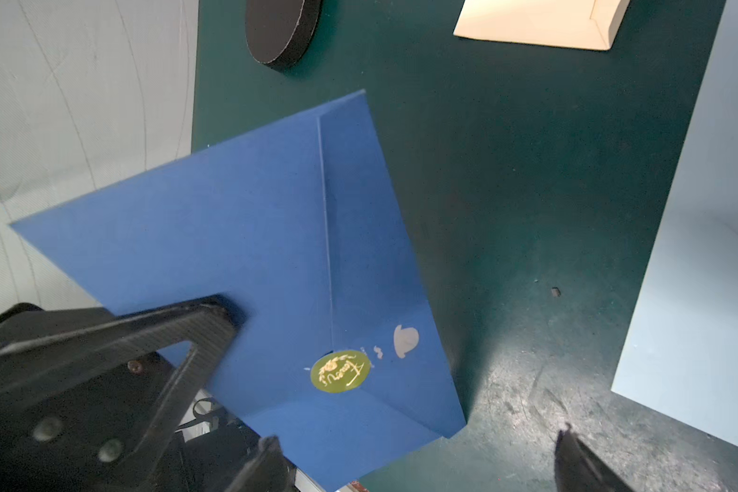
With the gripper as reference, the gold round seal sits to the left.
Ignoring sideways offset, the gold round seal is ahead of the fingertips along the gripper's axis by 2.9 inches.
